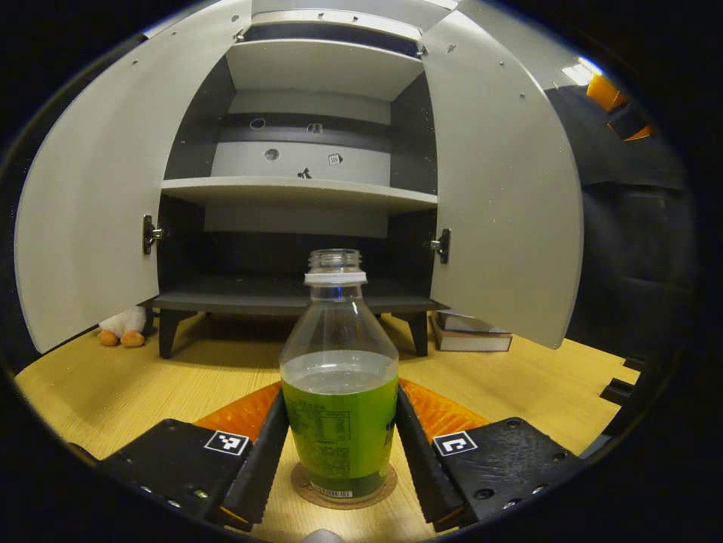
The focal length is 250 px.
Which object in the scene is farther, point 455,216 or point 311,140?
point 311,140

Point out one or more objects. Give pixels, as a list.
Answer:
- round brown cork coaster [344,504]
- light wooden table [110,391]

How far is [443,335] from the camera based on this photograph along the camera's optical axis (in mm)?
451

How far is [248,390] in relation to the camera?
0.276 m

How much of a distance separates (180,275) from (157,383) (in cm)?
24.2

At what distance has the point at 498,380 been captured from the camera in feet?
1.105

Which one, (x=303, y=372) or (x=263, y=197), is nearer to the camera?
(x=303, y=372)

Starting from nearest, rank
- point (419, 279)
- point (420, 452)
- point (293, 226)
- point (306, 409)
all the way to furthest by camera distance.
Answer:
point (420, 452), point (306, 409), point (419, 279), point (293, 226)

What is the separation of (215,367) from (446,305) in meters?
0.388

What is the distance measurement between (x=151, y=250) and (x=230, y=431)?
314 millimetres

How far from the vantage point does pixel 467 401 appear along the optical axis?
0.932ft

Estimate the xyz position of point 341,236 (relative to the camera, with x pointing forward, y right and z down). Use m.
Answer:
(0.599, -0.049, -0.099)

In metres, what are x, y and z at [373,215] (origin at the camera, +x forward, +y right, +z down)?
(0.601, 0.030, -0.160)

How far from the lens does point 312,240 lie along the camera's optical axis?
1.905ft

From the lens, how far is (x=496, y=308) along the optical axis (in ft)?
0.866

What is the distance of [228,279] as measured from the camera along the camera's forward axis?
0.465m

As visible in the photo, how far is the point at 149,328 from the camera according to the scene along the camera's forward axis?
35.3 cm

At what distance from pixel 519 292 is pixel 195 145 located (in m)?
0.602
